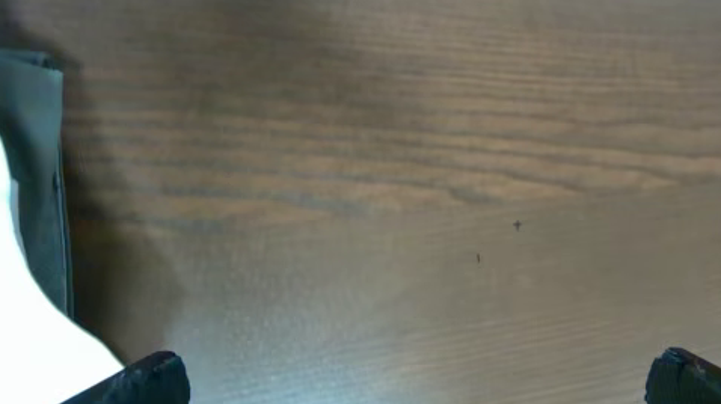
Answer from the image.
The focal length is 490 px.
(1) Tell me the gap between the fingertips and the white garment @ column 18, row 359. Round it. Use a full sentence.
Solution: Measured from the fingertips, the white garment is 15 centimeters away.
